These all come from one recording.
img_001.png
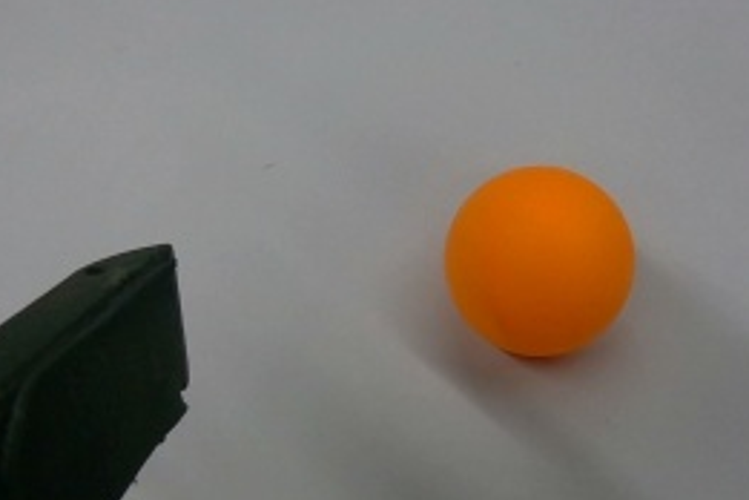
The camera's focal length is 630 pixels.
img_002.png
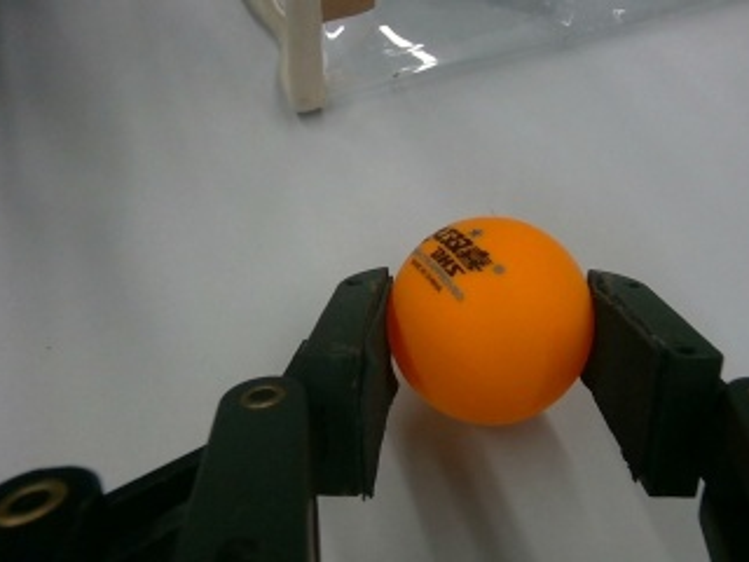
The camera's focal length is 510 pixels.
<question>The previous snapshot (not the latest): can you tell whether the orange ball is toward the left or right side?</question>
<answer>right</answer>
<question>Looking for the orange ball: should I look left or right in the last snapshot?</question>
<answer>right</answer>
